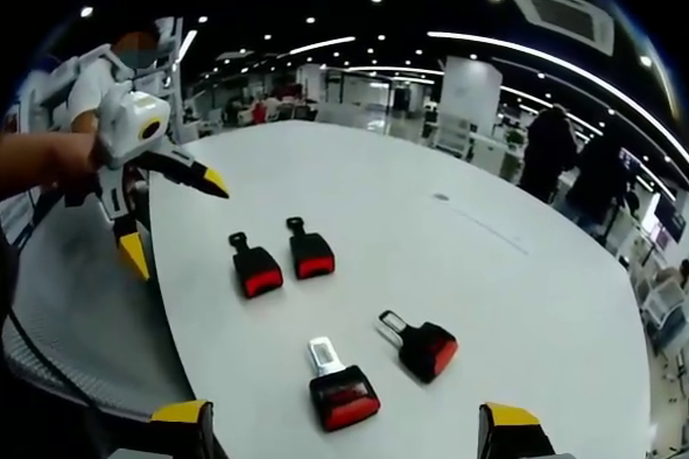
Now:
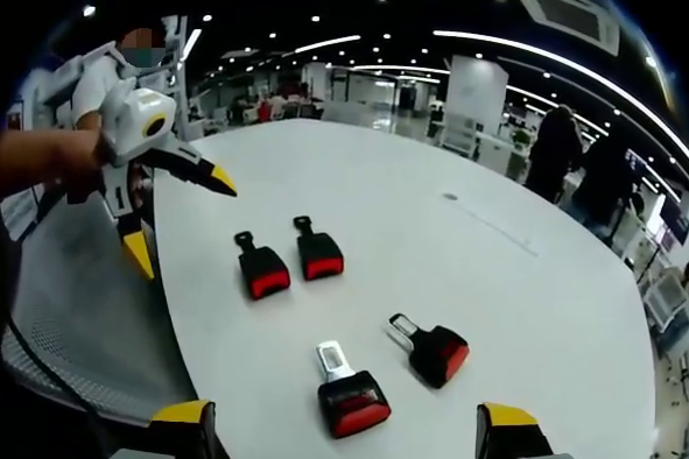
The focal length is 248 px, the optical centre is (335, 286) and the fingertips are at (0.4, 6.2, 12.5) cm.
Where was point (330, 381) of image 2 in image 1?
[321, 376]
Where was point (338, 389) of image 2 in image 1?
[329, 384]
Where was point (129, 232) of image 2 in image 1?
[125, 233]
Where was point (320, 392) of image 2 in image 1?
[311, 386]
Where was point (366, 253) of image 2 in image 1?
[357, 252]
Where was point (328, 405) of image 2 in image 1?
[319, 400]
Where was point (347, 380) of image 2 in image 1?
[338, 374]
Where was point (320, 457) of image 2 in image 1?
[312, 452]
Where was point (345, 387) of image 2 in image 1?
[335, 381]
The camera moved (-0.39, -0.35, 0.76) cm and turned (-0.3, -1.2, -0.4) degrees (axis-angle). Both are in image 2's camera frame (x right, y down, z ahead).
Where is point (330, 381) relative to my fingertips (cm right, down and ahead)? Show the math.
In image 1: (321, 376)
Lens distortion: small
Without the rotation = (321, 376) rotated by (0.3, 1.2, 0.4) degrees = (326, 374)
Parallax in y = 374 - 381 = -7 px, too small to triangulate
Depth ≈ 19.8 cm
Right of the camera ≈ -0.4 cm
Down from the camera ≈ 8.1 cm
From the fingertips = (right, down, depth) - fingertips = (-0.4, 8.1, 19.8) - (0.4, 6.2, 12.5) = (-0.8, 1.9, 7.3) cm
If I closed now, would that point be between the fingertips? no
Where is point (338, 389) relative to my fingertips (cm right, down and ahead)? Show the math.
In image 1: (329, 384)
Lens distortion: small
Without the rotation = (329, 384) rotated by (0.3, 1.2, 0.4) degrees = (334, 382)
Parallax in y = 382 - 389 = -7 px, too small to triangulate
Depth ≈ 18.8 cm
Right of the camera ≈ 0.2 cm
Down from the camera ≈ 8.4 cm
From the fingertips = (right, down, depth) - fingertips = (0.2, 8.4, 18.8) - (0.4, 6.2, 12.5) = (-0.2, 2.2, 6.3) cm
If I closed now, would that point be between the fingertips? no
